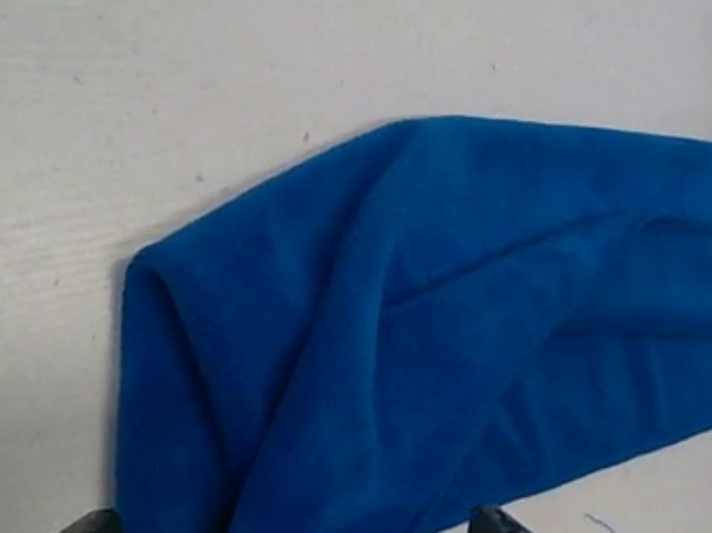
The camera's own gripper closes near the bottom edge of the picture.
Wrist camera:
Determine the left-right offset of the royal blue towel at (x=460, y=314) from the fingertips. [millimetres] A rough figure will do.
right: 52 millimetres

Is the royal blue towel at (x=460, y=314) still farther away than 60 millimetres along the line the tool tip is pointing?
yep

